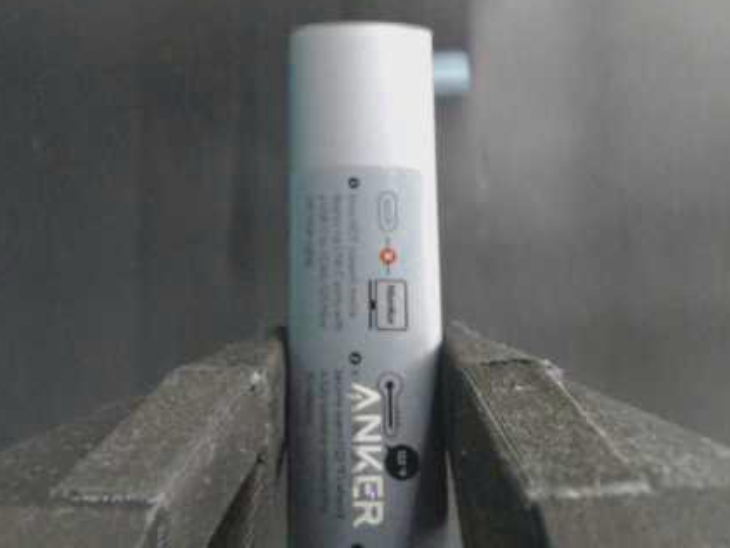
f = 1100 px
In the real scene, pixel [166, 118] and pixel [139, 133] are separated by 0.008 m, point to point.
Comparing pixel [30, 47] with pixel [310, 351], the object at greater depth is pixel [30, 47].
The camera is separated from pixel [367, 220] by 0.156 m.
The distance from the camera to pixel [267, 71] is 0.287 m.
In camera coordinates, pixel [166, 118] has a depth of 0.283 m.
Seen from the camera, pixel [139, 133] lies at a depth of 0.282 m.
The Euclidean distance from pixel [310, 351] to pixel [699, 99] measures 0.172 m.
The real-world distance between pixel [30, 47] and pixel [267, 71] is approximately 0.062 m.
